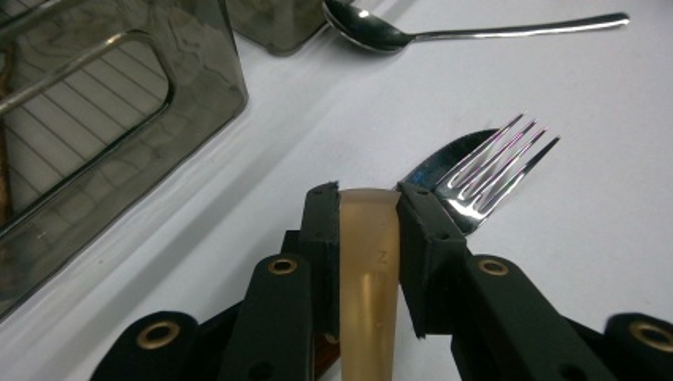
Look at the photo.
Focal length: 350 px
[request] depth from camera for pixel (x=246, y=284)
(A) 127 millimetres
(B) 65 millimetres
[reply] A
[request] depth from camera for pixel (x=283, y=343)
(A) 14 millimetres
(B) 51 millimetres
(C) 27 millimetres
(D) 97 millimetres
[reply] B
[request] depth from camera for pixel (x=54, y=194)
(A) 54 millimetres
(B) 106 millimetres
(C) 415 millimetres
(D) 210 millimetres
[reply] B
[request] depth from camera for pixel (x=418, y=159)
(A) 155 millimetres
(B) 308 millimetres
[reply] A
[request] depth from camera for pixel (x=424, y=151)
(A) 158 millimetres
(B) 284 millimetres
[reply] A
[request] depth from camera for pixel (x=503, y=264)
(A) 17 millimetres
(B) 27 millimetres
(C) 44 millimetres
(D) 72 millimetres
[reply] D
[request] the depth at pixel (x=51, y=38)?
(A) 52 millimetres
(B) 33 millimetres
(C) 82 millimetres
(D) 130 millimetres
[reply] C
